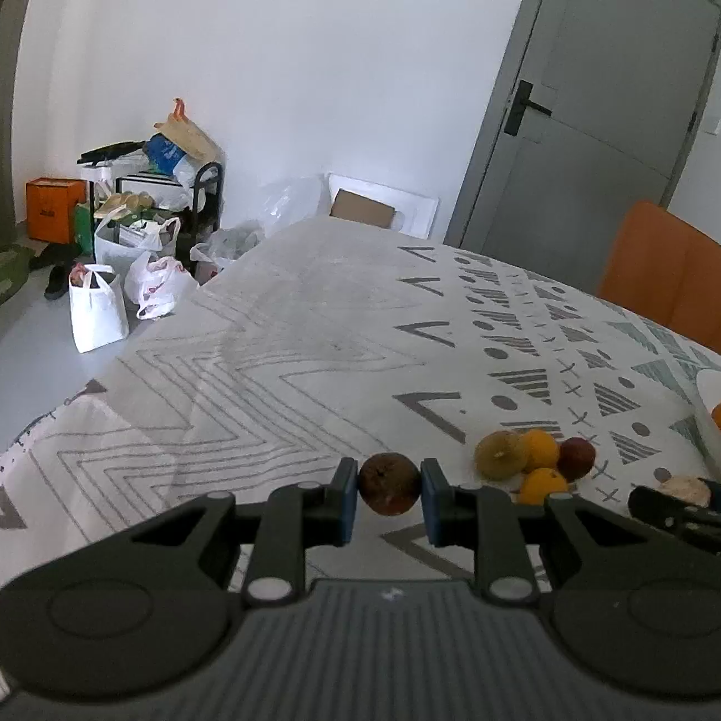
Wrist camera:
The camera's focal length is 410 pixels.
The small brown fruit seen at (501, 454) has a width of 29 millimetres.
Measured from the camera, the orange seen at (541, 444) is 212 millimetres away.
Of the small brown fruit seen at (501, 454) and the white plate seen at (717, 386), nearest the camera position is the small brown fruit.
